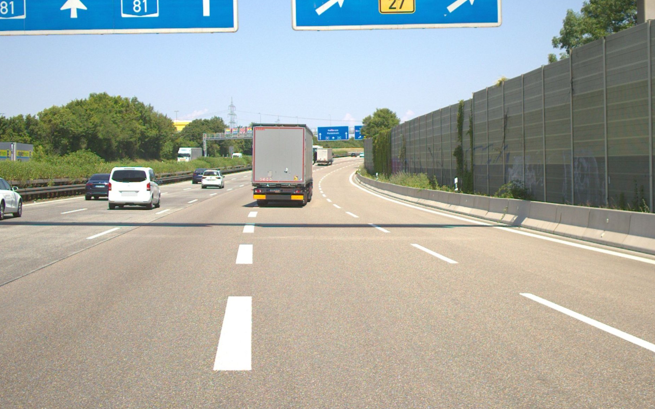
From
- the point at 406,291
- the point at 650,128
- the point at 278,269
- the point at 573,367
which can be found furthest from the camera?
the point at 650,128

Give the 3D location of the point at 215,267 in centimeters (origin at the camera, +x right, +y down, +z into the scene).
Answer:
(-188, 105, 2008)

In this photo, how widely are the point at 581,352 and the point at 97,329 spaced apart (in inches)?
185

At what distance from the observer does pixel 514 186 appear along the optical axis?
46.4 meters

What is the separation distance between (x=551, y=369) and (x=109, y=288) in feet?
25.8

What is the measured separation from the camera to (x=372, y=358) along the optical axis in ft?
33.8

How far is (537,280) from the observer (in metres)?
18.3

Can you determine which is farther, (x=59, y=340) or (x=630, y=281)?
(x=630, y=281)

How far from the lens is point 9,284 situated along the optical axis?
1669 cm

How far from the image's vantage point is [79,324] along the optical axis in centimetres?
1225

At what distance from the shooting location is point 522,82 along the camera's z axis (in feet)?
164

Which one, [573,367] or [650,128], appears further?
[650,128]

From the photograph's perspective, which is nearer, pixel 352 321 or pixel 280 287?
pixel 352 321

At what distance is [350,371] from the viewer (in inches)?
378

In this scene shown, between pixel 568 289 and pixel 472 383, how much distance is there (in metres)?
8.12

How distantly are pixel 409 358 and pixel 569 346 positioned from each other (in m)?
1.71

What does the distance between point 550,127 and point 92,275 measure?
29.3 meters

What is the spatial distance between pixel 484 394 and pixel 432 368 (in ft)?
3.95

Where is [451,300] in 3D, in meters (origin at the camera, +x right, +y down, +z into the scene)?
(1.56, 1.20, 15.21)

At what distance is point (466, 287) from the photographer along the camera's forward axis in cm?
1721

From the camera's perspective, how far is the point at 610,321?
13225mm

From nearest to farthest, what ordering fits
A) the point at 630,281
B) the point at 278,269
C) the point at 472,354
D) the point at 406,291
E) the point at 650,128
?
the point at 472,354, the point at 406,291, the point at 630,281, the point at 278,269, the point at 650,128

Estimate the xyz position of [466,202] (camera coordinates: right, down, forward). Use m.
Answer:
(6.12, -0.07, 52.87)
